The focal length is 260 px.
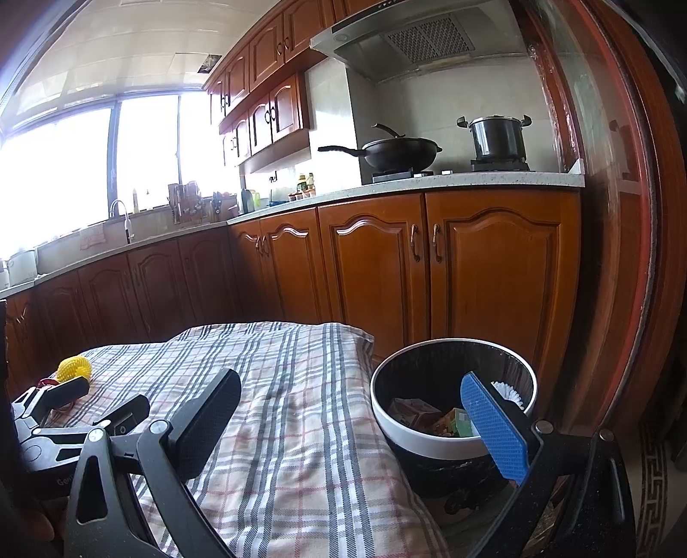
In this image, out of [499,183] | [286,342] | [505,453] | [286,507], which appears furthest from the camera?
[499,183]

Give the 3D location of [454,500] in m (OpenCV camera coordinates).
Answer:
(0.108, 0.211, 0.194)

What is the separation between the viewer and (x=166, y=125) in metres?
1.577

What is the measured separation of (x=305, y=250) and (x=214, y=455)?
97.5 cm

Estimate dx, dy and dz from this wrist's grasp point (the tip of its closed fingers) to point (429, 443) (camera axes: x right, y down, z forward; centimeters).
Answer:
(7.0, 9.5, 7.1)

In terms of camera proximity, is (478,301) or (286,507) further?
(478,301)

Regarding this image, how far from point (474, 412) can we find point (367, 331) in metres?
0.945

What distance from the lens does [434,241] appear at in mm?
733

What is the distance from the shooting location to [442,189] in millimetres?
662

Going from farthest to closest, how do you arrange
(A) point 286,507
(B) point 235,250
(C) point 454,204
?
(B) point 235,250 > (C) point 454,204 > (A) point 286,507

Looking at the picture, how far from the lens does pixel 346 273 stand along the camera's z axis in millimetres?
1008

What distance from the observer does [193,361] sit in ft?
1.407

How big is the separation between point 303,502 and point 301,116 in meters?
1.621

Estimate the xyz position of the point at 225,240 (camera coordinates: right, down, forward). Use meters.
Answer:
(-0.813, -0.360, 1.585)

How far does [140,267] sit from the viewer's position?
1200mm

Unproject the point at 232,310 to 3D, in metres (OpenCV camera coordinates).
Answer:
(-0.790, 0.103, 1.664)

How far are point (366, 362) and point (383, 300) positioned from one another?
536mm

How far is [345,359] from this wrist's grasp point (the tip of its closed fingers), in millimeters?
253

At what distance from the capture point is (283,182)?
192.1 cm

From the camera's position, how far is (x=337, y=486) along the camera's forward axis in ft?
0.602

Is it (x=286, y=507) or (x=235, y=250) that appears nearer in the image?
(x=286, y=507)

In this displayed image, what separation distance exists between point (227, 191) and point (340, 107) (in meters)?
1.331

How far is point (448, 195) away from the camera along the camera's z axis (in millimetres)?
660

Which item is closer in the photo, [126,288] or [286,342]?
[286,342]

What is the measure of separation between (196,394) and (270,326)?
39.4cm

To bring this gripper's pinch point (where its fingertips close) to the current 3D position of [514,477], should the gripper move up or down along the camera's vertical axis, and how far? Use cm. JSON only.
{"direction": "down", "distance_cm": 2.0}

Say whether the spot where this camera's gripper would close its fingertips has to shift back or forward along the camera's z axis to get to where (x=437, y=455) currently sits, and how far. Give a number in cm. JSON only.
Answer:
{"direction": "forward", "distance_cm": 7.1}
